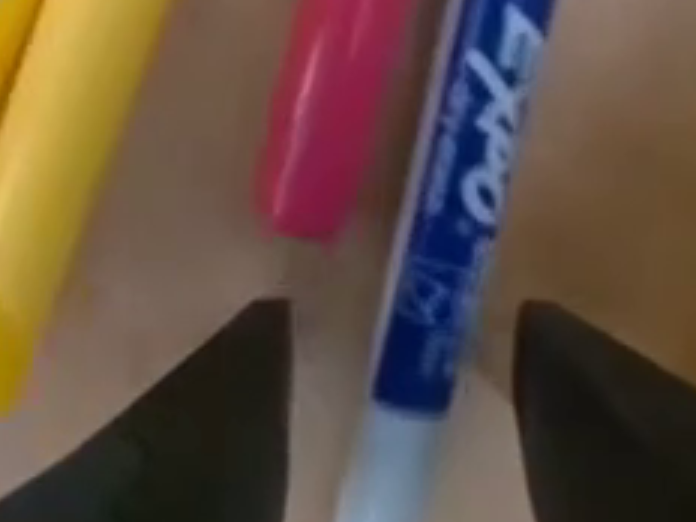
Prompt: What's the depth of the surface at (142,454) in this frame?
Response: I'd say 0.070 metres.

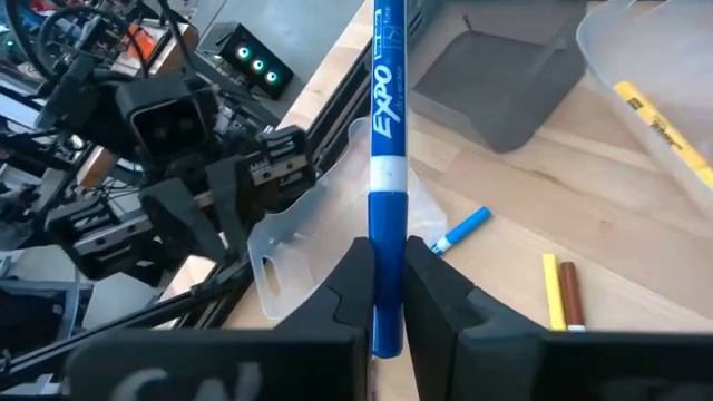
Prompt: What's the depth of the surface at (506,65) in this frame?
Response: I'd say 0.399 metres.

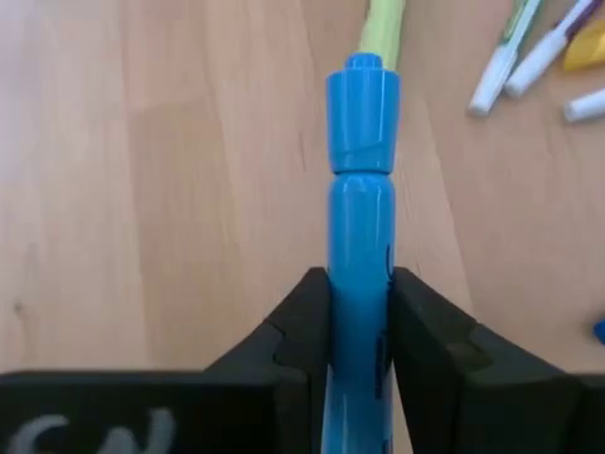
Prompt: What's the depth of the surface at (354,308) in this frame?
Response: I'd say 0.093 metres.

